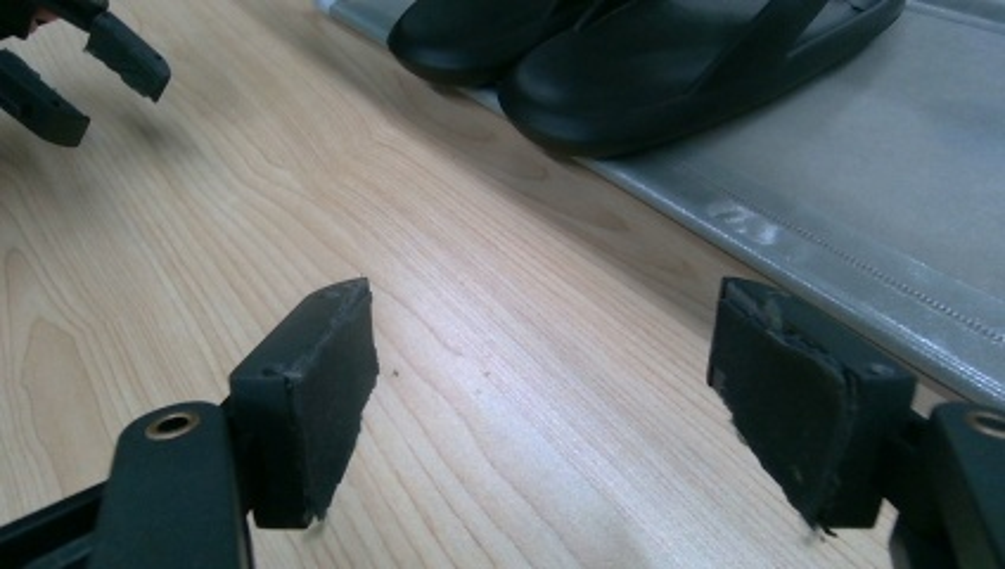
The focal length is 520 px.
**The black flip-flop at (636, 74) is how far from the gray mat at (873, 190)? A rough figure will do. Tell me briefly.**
Roughly 118 millimetres.

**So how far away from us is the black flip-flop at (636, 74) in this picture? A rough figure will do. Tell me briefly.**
242 millimetres from the camera.

